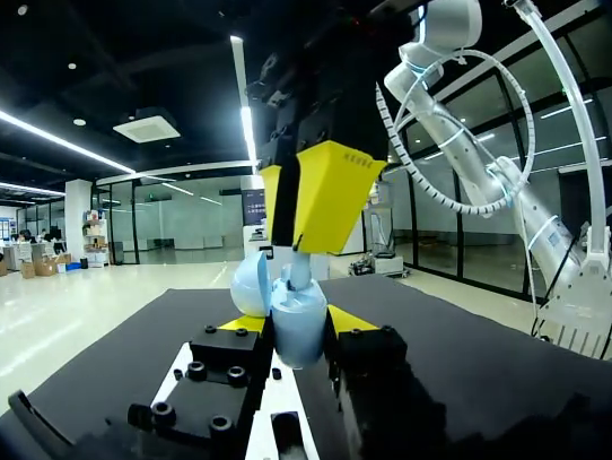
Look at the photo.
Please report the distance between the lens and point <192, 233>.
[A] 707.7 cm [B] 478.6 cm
B
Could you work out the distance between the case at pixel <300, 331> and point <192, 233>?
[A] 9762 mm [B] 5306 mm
B
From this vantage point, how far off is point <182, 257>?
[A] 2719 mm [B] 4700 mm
B
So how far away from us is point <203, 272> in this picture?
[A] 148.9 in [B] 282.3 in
A
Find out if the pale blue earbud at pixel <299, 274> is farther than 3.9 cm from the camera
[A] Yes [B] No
A
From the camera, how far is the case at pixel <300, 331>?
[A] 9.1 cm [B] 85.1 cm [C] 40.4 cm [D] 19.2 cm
A
